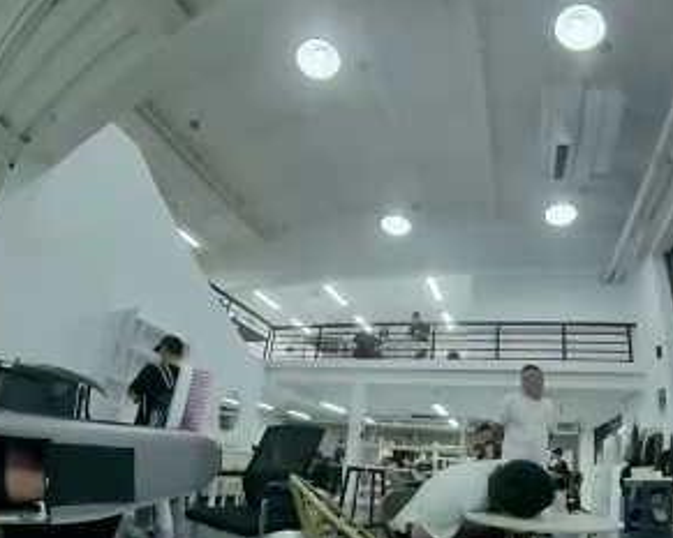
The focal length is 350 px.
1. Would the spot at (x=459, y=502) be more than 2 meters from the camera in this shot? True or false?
false
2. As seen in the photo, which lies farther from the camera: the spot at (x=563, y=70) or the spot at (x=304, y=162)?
the spot at (x=304, y=162)
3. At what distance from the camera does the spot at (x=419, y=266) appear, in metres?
about 6.69 meters
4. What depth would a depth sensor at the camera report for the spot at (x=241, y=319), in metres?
about 7.16 meters
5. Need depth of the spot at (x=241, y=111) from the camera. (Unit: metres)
about 5.32 meters
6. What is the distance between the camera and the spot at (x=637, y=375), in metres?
about 3.70 meters
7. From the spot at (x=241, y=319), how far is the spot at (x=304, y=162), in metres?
about 3.22 meters
